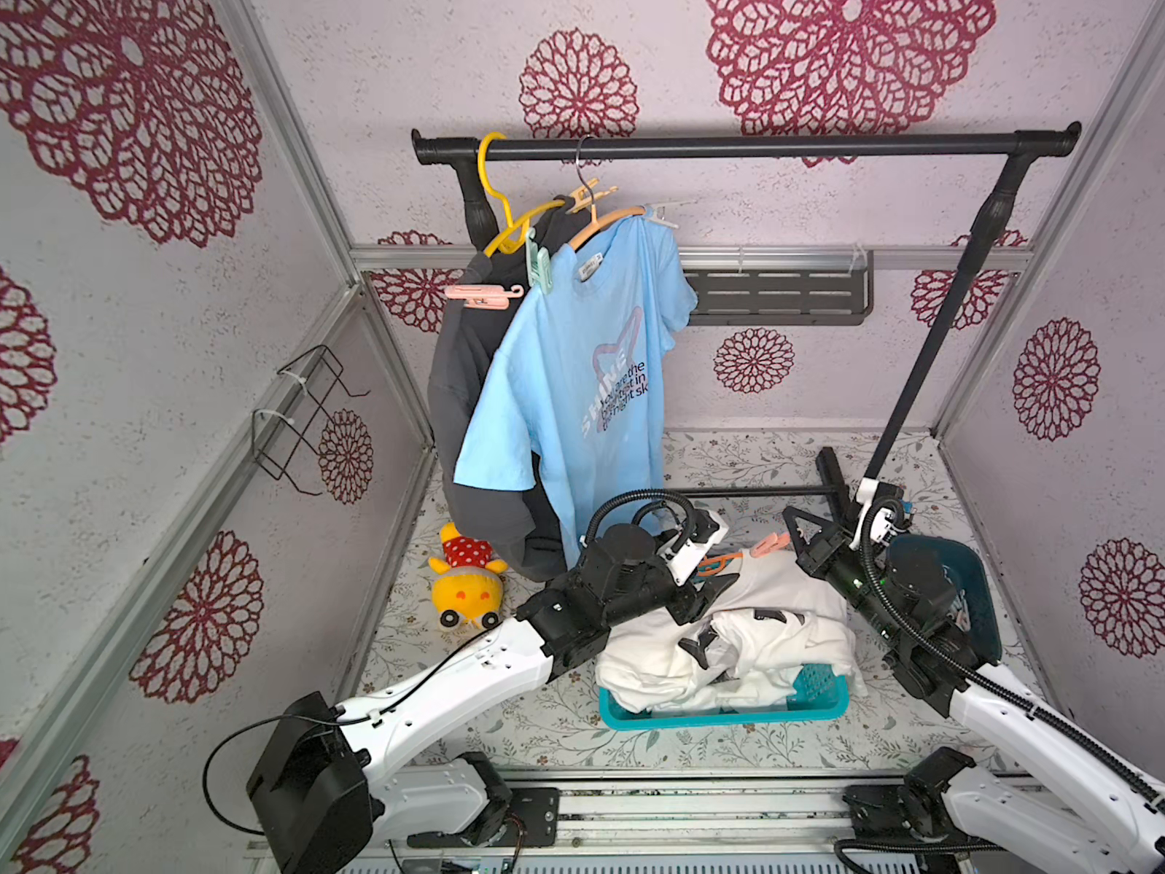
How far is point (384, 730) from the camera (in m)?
0.430
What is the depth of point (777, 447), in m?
1.214
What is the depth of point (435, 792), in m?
0.561
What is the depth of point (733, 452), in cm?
121.1
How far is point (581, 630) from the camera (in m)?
0.554
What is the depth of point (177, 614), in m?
0.634
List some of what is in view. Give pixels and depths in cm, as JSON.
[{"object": "wooden hanger metal hook", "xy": [597, 224], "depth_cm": 58.7}, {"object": "mint green clothespin", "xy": [538, 257], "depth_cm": 49.8}, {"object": "dark grey t-shirt", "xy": [517, 536], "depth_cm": 73.3}, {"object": "yellow plastic hanger", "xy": [516, 234], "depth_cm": 62.1}, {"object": "beige clothespin", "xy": [580, 197], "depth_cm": 69.2}, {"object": "grey clothespin", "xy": [660, 214], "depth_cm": 68.8}]
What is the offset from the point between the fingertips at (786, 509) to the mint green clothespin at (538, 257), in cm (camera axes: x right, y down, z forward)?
-28.3, -24.2, -23.6
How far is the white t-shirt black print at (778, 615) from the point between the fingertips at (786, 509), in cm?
17.1
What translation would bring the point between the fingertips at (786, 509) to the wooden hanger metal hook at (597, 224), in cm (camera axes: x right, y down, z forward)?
-23.9, -31.5, -14.8
